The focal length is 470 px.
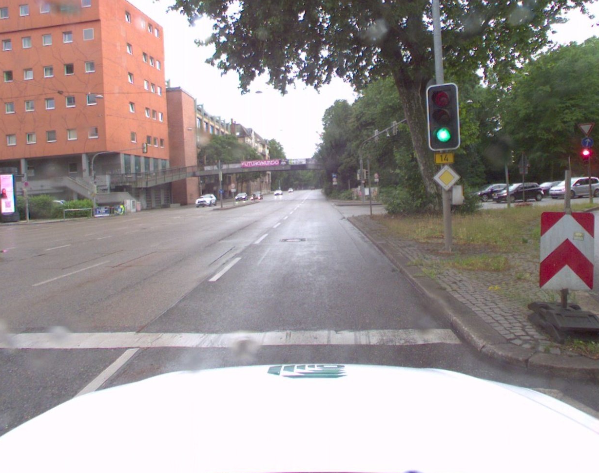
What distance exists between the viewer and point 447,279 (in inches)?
285

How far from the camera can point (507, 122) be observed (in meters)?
58.1

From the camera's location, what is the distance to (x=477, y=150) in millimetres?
57370

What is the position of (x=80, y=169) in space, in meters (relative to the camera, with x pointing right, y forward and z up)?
(-27.99, 59.67, 8.51)

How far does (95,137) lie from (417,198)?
45948mm

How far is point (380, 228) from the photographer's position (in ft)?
51.8

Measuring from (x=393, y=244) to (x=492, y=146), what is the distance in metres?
58.6

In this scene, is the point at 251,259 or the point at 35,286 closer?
the point at 35,286

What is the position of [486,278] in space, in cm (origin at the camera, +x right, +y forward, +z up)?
(281, 723, -60)

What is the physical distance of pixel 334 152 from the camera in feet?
205

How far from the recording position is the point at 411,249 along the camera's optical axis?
410 inches

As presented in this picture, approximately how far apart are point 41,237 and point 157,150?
165ft

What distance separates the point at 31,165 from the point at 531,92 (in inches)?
2479

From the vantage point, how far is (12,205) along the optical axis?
4151cm

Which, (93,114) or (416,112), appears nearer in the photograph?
(416,112)

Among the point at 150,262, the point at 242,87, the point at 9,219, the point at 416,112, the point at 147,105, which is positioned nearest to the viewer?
the point at 150,262

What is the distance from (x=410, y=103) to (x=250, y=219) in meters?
10.3

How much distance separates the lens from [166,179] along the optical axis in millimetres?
63973

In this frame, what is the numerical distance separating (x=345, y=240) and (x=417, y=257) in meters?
5.27

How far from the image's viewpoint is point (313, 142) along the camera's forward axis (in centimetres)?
7297

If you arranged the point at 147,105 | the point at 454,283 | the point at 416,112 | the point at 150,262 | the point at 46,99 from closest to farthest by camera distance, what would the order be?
the point at 454,283
the point at 150,262
the point at 416,112
the point at 46,99
the point at 147,105

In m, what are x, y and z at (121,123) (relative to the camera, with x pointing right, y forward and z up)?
(-22.66, 58.69, 14.09)

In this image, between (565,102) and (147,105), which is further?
(147,105)
